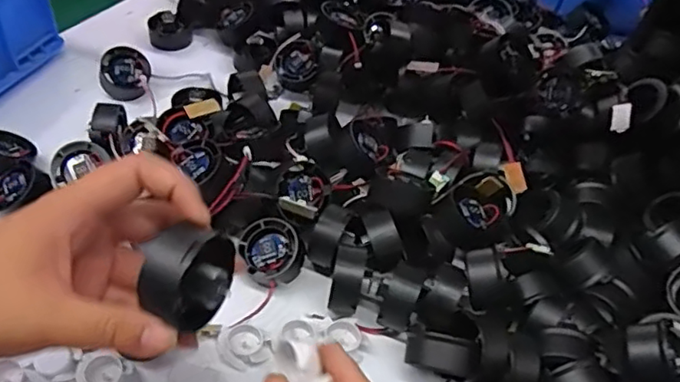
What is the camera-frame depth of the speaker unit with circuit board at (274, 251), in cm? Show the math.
Opposite edges: (270, 217), (270, 286)
True size across the line of sight ≈ 5.9 cm
Size in the image = 286 - 217 = 69 px
Focal length ≈ 590 px
Distance = focal length · true size / size in the image = 590 · 5.9 / 69 = 50.4 cm
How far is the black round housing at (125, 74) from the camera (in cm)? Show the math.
Opposite edges: (125, 46), (125, 102)
True size across the line of sight ≈ 6.3 cm
Size in the image = 102 - 46 = 56 px
Distance = focal length · true size / size in the image = 590 · 6.3 / 56 = 66.4 cm
